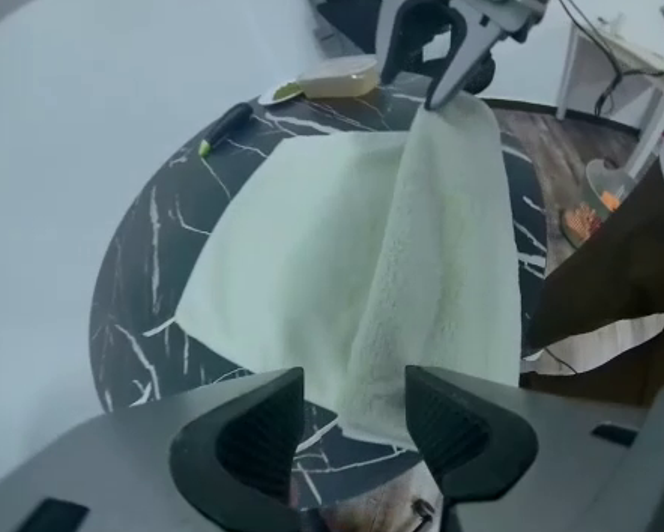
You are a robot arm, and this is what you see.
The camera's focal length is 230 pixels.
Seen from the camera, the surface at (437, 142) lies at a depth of 16.8 cm.
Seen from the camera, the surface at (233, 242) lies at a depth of 25.5 cm.
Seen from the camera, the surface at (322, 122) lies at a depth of 33.2 cm.
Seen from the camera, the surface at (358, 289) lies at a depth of 17.8 cm.
